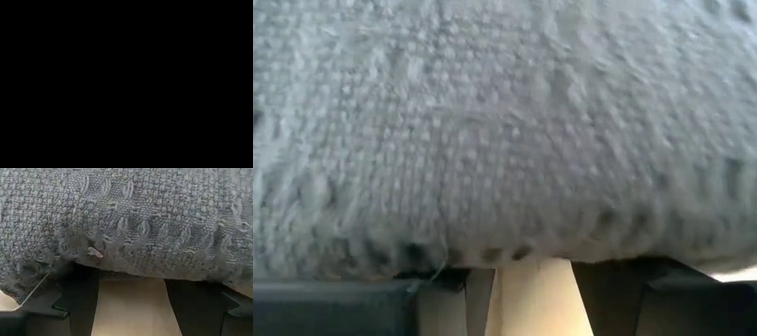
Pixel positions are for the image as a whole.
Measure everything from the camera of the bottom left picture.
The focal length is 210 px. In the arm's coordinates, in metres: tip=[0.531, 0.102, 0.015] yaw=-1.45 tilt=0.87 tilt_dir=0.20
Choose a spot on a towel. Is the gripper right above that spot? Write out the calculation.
Towel: at (141, 213)
Spot straight below the gripper: (134, 268)
Offset right in the picture ≈ 0.002 m
Offset up in the picture ≈ 0.003 m
Picture right, in the arm's axes = (cos(yaw), sin(yaw)) = (cos(-1.45), sin(-1.45)) = (0.121, -0.993)
Picture up, in the arm's axes = (-sin(yaw), cos(yaw)) = (0.993, 0.121)
Move = offset right × picture right + offset up × picture up = 0.002 × (0.121, -0.993) + 0.003 × (0.993, 0.121) = (0.003, -0.002) m
New position = tip + move = (0.531, 0.102) + (0.003, -0.002) = (0.534, 0.100) m
Distance to move = √(0.003² + (-0.002)²) = 0.004 m
Lined up (within 0.02 m)? 0.004 < 0.02, so yes
